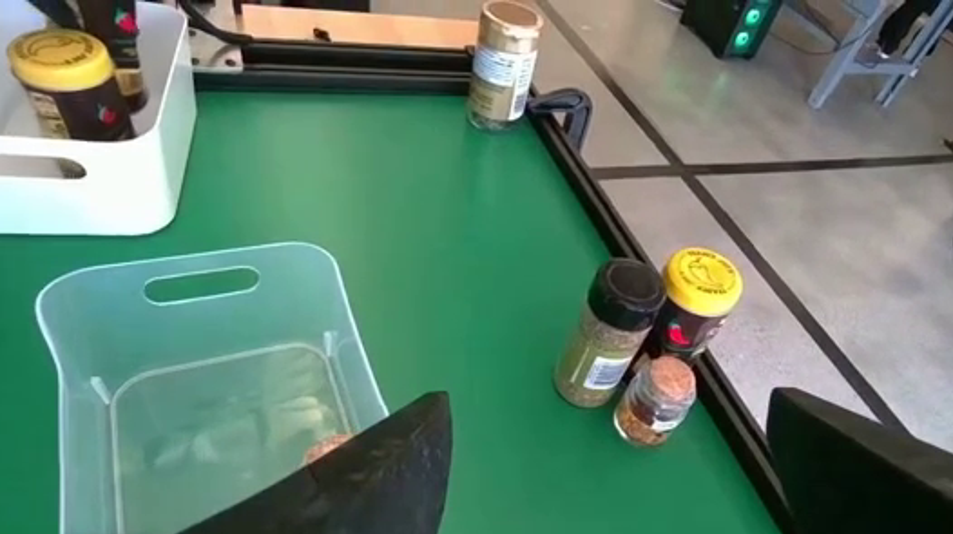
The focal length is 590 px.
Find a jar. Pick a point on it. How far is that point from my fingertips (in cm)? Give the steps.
Where the fingertips would meet: pixel (605, 424), depth ≈ 10.9 cm
Jar: pixel (625, 295), depth ≈ 34.5 cm
Forward = object depth - fingertip depth = 34.5 - 10.9 = 23.6 cm
Right of the fingertips ≈ 3.5 cm
Down from the fingertips ≈ -3.5 cm
Distance = sqrt(forward^2 + right^2 + down^2) = sqrt(23.6^2 + 3.5^2 + (-3.5)^2) = 24.1 cm
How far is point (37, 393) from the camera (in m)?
0.33
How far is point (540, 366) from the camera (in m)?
0.43
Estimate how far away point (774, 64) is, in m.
3.50
